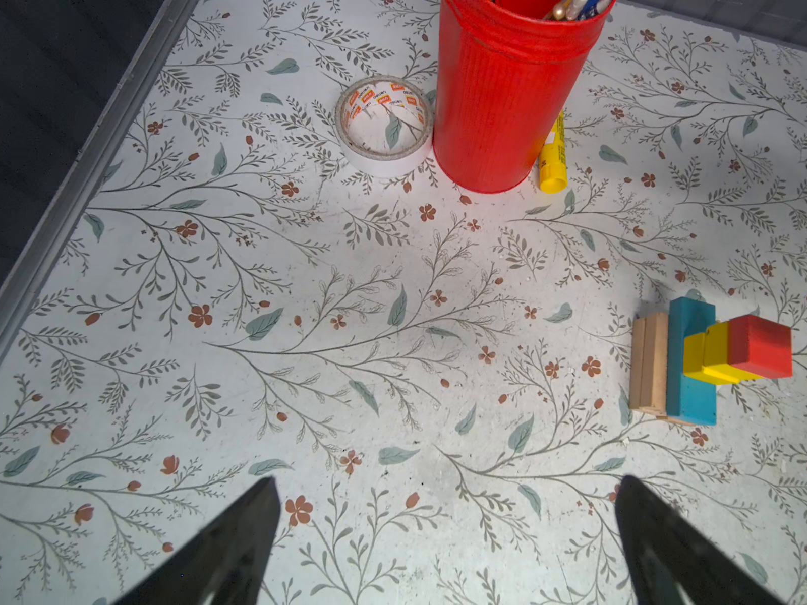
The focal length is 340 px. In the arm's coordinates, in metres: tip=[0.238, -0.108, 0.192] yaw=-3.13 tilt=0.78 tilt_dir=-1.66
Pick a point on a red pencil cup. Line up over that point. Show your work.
Red pencil cup: at (512, 59)
Spot straight below the gripper: (421, 448)
Error right in the picture ≈ 0.049 m
Error up in the picture ≈ 0.217 m
Picture right, in the arm's axes = (cos(yaw), sin(yaw)) = (cos(-3.13), sin(-3.13)) = (-1.000, -0.012)
Picture up, in the arm's axes = (-sin(yaw), cos(yaw)) = (0.012, -1.000)
Move = error right × picture right + error up × picture up = 0.049 × (-1.000, -0.012) + 0.217 × (0.012, -1.000) = (-0.046, -0.218) m
Goal = tip + move = (0.238, -0.108) + (-0.046, -0.218) = (0.192, -0.326) m
Distance to move = √((-0.046)² + (-0.218)²) = 0.223 m
Lined up already (within 0.02 m)? 0.223 ≥ 0.02, so no
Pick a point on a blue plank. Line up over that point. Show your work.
Blue plank: at (690, 396)
Spot straight below the gripper: (421, 448)
Error right in the picture ≈ 0.198 m
Error up in the picture ≈ 0.034 m
Picture right, in the arm's axes = (cos(yaw), sin(yaw)) = (cos(-3.13), sin(-3.13)) = (-1.000, -0.012)
Picture up, in the arm's axes = (-sin(yaw), cos(yaw)) = (0.012, -1.000)
Move = error right × picture right + error up × picture up = 0.198 × (-1.000, -0.012) + 0.034 × (0.012, -1.000) = (-0.198, -0.036) m
Goal = tip + move = (0.238, -0.108) + (-0.198, -0.036) = (0.040, -0.144) m
Distance to move = √((-0.198)² + (-0.036)²) = 0.201 m
Lined up already (within 0.02 m)? 0.201 ≥ 0.02, so no
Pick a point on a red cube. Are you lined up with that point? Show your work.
Red cube: at (760, 339)
Spot straight below the gripper: (421, 448)
Error right in the picture ≈ 0.208 m
Error up in the picture ≈ 0.063 m
Picture right, in the arm's axes = (cos(yaw), sin(yaw)) = (cos(-3.13), sin(-3.13)) = (-1.000, -0.012)
Picture up, in the arm's axes = (-sin(yaw), cos(yaw)) = (0.012, -1.000)
Move = error right × picture right + error up × picture up = 0.208 × (-1.000, -0.012) + 0.063 × (0.012, -1.000) = (-0.207, -0.065) m
Goal = tip + move = (0.238, -0.108) + (-0.207, -0.065) = (0.031, -0.173) m
Distance to move = √((-0.207)² + (-0.065)²) = 0.217 m
Lined up (within 0.02 m)? 0.217 ≥ 0.02, so no
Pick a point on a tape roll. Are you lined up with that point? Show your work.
Tape roll: at (384, 116)
Spot straight below the gripper: (421, 448)
Error right in the picture ≈ -0.043 m
Error up in the picture ≈ 0.295 m
Picture right, in the arm's axes = (cos(yaw), sin(yaw)) = (cos(-3.13), sin(-3.13)) = (-1.000, -0.012)
Picture up, in the arm's axes = (-sin(yaw), cos(yaw)) = (0.012, -1.000)
Move = error right × picture right + error up × picture up = -0.043 × (-1.000, -0.012) + 0.295 × (0.012, -1.000) = (0.047, -0.294) m
Goal = tip + move = (0.238, -0.108) + (0.047, -0.294) = (0.285, -0.402) m
Distance to move = √(0.047² + (-0.294)²) = 0.298 m
Lined up (within 0.02 m)? 0.298 ≥ 0.02, so no
